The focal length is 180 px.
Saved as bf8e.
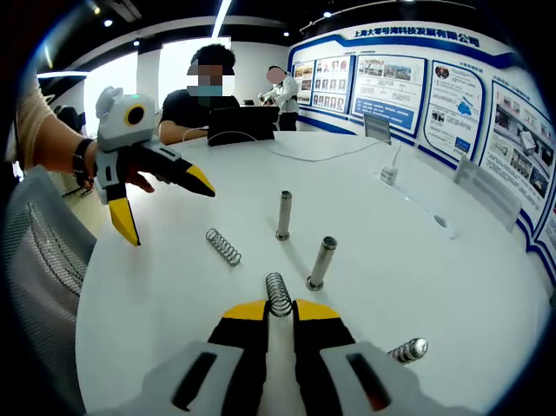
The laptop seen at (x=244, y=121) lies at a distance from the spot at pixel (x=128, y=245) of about 48.5 centimeters.
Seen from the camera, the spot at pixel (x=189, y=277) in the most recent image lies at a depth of 15.6 centimeters.
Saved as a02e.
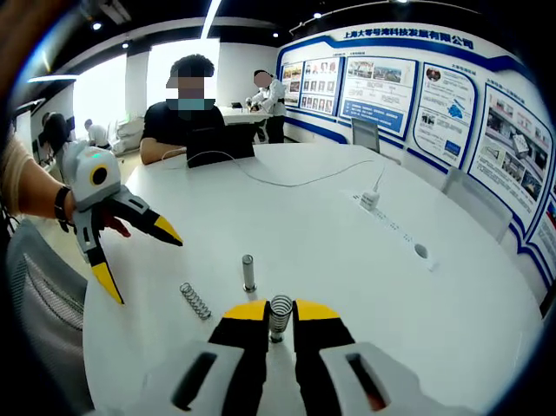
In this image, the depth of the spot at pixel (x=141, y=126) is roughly 268.2 centimeters.
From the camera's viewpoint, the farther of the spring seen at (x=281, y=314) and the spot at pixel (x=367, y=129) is the spot at pixel (x=367, y=129).
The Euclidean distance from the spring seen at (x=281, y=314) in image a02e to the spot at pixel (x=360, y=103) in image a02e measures 270.3 centimeters.
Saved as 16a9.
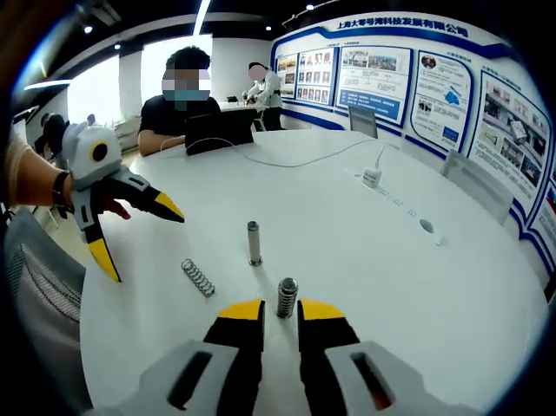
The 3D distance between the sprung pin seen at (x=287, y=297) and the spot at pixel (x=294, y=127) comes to 381.8 centimeters.
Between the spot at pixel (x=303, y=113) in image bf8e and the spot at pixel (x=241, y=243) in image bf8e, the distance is 396.6 centimeters.
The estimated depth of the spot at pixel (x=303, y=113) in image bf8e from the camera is 347.5 centimeters.
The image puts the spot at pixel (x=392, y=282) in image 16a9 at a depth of 19.1 centimeters.
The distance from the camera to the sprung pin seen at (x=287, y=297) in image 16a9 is 12.7 centimeters.
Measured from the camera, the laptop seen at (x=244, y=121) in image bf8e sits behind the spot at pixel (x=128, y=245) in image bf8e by 34.4 centimeters.
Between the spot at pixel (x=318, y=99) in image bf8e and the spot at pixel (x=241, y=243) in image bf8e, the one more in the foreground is the spot at pixel (x=241, y=243) in image bf8e.
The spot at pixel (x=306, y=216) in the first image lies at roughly 25.1 centimeters from the camera.
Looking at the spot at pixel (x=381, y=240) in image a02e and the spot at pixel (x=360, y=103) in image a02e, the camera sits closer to the spot at pixel (x=381, y=240) in image a02e.
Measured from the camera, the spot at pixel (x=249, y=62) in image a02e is 303.7 centimeters away.
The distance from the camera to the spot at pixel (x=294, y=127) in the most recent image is 346.2 centimeters.
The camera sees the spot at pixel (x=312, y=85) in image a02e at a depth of 269.6 centimeters.
